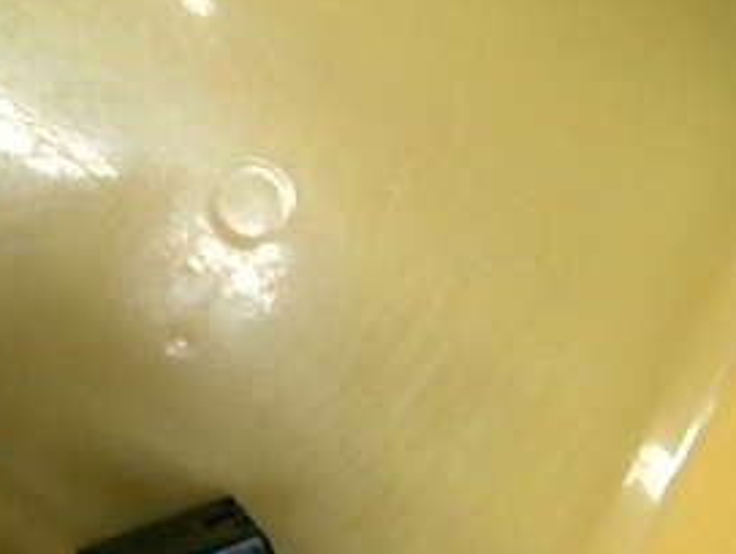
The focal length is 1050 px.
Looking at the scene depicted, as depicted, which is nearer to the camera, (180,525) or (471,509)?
(180,525)

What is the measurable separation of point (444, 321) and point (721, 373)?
2.53 inches

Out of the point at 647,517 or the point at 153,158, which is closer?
the point at 153,158

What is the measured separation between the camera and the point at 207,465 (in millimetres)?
205

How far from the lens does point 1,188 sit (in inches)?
7.43

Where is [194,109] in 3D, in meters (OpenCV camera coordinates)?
(-0.033, -0.032, 0.199)

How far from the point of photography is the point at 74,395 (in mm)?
196

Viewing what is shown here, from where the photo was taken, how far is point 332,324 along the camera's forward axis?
21.1 centimetres

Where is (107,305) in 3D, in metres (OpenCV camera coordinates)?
(-0.050, 0.005, 0.197)

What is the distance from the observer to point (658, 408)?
0.234 metres

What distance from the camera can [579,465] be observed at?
0.229 meters

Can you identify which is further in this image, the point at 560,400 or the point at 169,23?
the point at 560,400

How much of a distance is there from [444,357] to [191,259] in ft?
0.183

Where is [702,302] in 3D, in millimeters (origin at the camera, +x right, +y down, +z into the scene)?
(71, 5, 236)

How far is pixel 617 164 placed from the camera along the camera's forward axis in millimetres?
227

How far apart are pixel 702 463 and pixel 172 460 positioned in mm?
113

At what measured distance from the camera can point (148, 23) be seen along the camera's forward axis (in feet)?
0.639

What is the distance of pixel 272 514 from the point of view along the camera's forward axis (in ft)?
0.690

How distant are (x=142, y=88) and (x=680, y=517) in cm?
14.3

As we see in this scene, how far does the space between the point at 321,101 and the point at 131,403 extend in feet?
0.228

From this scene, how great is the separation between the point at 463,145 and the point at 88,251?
7.8 cm
